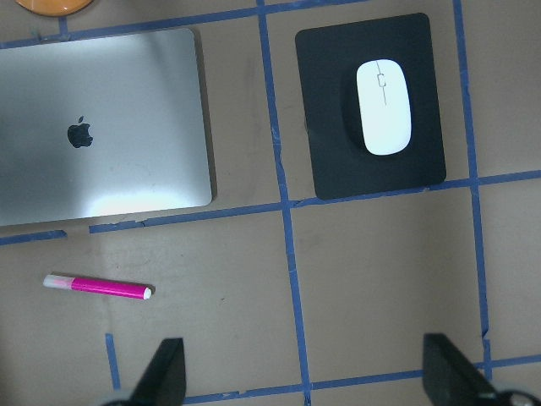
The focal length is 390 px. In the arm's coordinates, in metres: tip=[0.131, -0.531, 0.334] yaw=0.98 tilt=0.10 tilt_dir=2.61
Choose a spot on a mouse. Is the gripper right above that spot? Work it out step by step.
Mouse: at (382, 89)
Where the gripper would land: (284, 245)
Offset right in the image ≈ 0.117 m
Offset up in the image ≈ 0.186 m
Image right, in the arm's axes = (cos(yaw), sin(yaw)) = (cos(0.98), sin(0.98)) = (0.557, 0.830)
Image up, in the arm's axes = (-sin(yaw), cos(yaw)) = (-0.830, 0.557)
Move = offset right · image right + offset up · image up = 0.117 · (0.557, 0.830) + 0.186 · (-0.830, 0.557) = (-0.089, 0.201) m
Goal = tip + move = (0.131, -0.531) + (-0.089, 0.201) = (0.042, -0.330) m
Distance to move = √((-0.089)² + 0.201²) = 0.220 m
Lined up (within 0.02 m)? 0.220 ≥ 0.02, so no
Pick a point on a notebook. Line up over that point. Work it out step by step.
Notebook: at (102, 128)
Where the gripper would land: (284, 245)
Offset right in the image ≈ -0.222 m
Offset up in the image ≈ 0.150 m
Image right, in the arm's axes = (cos(yaw), sin(yaw)) = (cos(0.98), sin(0.98)) = (0.557, 0.830)
Image up, in the arm's axes = (-sin(yaw), cos(yaw)) = (-0.830, 0.557)
Move = offset right · image right + offset up · image up = -0.222 · (0.557, 0.830) + 0.150 · (-0.830, 0.557) = (-0.248, -0.101) m
Goal = tip + move = (0.131, -0.531) + (-0.248, -0.101) = (-0.117, -0.632) m
Distance to move = √((-0.248)² + (-0.101)²) = 0.268 m
Lined up before moving (within 0.02 m)? 0.268 ≥ 0.02, so no
